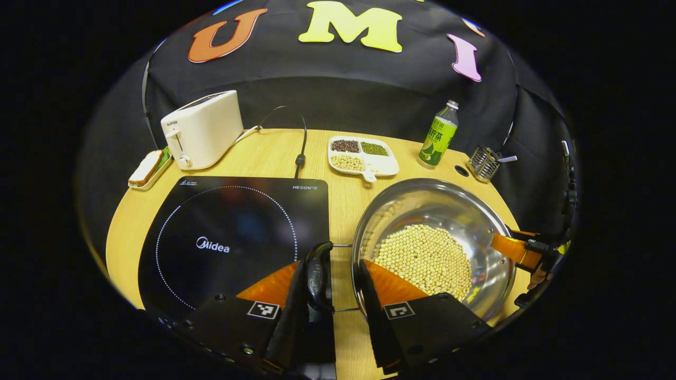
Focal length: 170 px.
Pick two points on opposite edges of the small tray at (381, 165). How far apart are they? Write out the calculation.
Actual size ≈ 15.3 cm
Edges: (327, 155), (397, 162)
Size in pixels = sqrt((397 - 327)^2 + (162 - 155)^2) = 70 px
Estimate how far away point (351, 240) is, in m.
0.212
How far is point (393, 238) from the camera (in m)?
0.210
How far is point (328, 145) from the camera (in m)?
0.371
